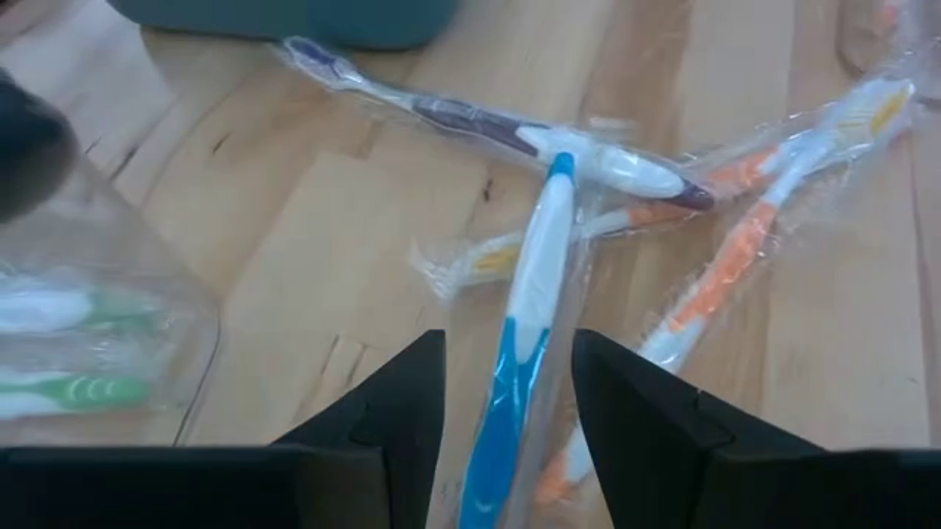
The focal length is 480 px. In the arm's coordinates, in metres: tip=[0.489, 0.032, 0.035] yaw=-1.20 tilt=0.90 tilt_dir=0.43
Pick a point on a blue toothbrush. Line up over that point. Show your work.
Blue toothbrush: pixel (525, 318)
Going straight down, the gripper lands at: (518, 381)
Error right in the picture ≈ 0.004 m
Error up in the picture ≈ 0.018 m
Picture right, in the arm's axes = (cos(yaw), sin(yaw)) = (cos(-1.20), sin(-1.20)) = (0.362, -0.932)
Picture up, in the arm's axes = (-sin(yaw), cos(yaw)) = (0.932, 0.362)
Move = error right × picture right + error up × picture up = 0.004 × (0.362, -0.932) + 0.018 × (0.932, 0.362) = (0.018, 0.003) m
Goal = tip + move = (0.489, 0.032) + (0.018, 0.003) = (0.507, 0.035) m
Distance to move = √(0.018² + 0.003²) = 0.018 m
Lined up already (within 0.02 m)? 0.018 < 0.02, so yes
